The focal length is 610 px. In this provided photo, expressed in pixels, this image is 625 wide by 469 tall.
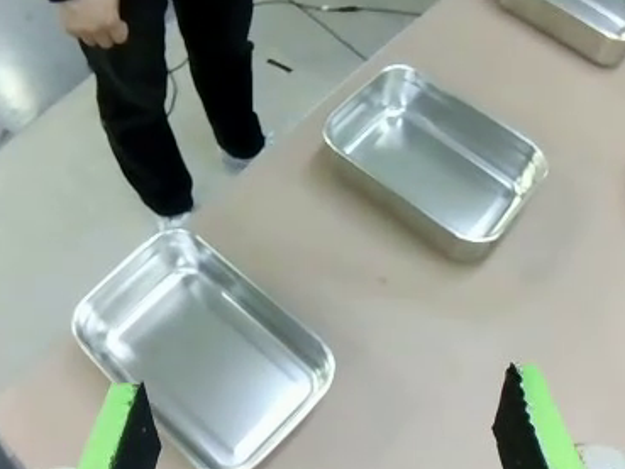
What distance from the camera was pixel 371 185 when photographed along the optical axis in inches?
20.88

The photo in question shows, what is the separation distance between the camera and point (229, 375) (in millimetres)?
479

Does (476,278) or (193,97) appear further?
(193,97)

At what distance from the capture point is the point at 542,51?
2.191ft

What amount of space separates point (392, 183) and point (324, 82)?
1.287m

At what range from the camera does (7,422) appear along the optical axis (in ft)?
1.494

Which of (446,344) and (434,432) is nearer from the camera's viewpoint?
(434,432)

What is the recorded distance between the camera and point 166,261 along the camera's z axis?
495 mm

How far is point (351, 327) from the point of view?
0.502 meters

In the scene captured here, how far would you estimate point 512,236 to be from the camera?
0.548m

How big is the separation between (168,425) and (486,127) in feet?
1.251

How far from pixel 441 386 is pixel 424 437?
0.044 metres

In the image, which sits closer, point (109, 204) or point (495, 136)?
point (495, 136)

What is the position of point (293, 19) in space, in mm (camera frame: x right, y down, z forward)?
(-56, -699, 1917)

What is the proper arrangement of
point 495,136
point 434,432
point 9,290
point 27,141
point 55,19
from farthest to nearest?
point 55,19 → point 27,141 → point 9,290 → point 495,136 → point 434,432

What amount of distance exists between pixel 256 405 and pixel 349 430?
7.5 centimetres

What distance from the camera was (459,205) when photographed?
1.825ft

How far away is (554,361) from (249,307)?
26.1 centimetres

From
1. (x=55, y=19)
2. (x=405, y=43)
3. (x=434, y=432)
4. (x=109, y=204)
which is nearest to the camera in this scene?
(x=434, y=432)

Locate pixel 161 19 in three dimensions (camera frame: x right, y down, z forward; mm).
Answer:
(-256, -370, 989)

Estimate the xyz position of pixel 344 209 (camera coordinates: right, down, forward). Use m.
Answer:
(0.029, -0.023, 0.558)

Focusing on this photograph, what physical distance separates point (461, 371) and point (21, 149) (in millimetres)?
1593

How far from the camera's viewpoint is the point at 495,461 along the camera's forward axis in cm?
44.8
